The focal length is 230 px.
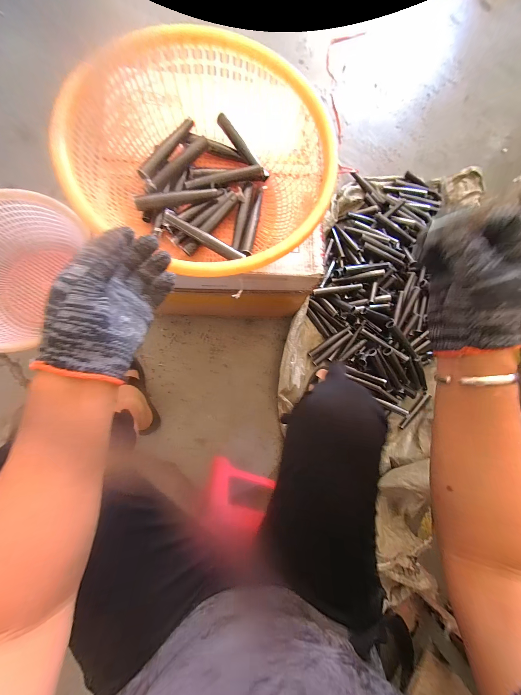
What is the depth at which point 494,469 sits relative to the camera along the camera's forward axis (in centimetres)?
21.3

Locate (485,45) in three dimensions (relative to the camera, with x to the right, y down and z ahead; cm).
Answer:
(91.0, -122.2, 94.6)

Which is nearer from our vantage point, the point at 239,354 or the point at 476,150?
the point at 239,354

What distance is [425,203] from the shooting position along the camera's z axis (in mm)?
797

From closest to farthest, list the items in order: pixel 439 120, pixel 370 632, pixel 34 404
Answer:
1. pixel 34 404
2. pixel 370 632
3. pixel 439 120

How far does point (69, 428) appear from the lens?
19.3 centimetres

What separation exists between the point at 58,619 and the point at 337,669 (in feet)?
0.713

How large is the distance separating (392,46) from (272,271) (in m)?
1.205

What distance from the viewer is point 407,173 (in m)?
0.823

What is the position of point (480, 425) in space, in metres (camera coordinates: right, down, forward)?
(0.205, 0.073, 0.219)

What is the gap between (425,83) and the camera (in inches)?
35.72

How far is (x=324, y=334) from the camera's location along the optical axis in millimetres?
757

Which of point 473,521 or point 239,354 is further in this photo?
point 239,354

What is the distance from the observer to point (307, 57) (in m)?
0.861

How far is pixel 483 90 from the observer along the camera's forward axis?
93.4cm

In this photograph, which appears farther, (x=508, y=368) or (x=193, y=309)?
(x=193, y=309)

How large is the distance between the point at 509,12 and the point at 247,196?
1.546 meters

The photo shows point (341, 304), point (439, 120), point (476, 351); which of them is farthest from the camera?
point (439, 120)

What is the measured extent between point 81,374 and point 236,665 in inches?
10.09

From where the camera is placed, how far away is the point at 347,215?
776 mm

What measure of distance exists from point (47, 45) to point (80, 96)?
104.2 centimetres

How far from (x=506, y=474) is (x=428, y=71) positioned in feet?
4.743

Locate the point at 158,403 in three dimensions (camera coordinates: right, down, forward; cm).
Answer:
(-29.9, 16.3, 68.3)
